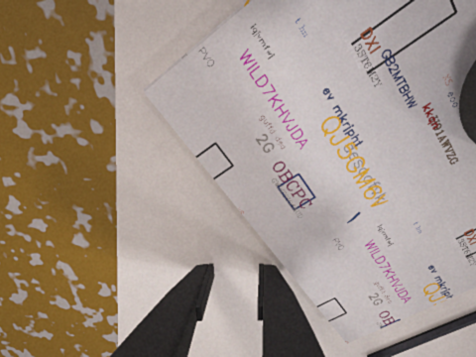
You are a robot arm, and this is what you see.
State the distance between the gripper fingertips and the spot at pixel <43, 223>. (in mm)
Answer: 81
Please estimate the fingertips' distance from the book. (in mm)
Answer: 70
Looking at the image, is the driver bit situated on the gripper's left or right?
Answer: right
